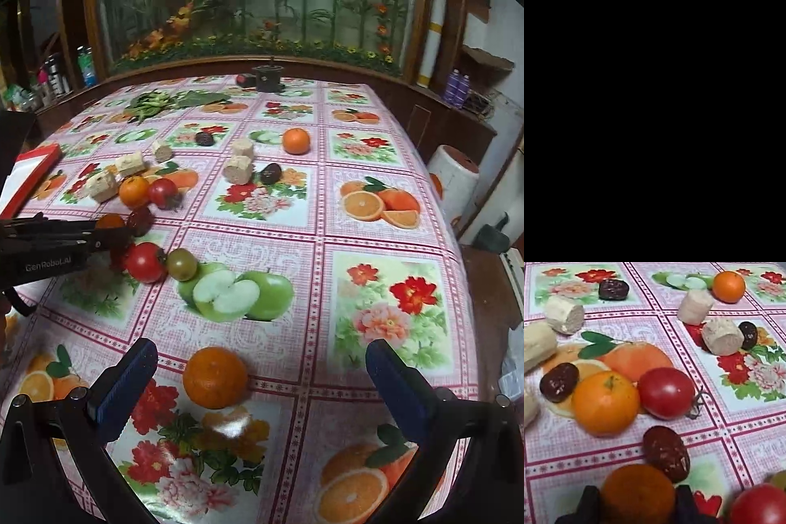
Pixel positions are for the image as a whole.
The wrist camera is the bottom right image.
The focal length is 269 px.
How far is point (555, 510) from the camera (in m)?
0.122
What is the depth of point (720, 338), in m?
0.183
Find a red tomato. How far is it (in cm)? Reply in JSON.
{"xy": [761, 513], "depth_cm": 11.0}
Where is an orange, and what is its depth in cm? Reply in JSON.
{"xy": [638, 499], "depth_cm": 10.5}
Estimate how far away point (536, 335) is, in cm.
15.1
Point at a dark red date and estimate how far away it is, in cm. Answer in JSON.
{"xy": [666, 453], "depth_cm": 12.9}
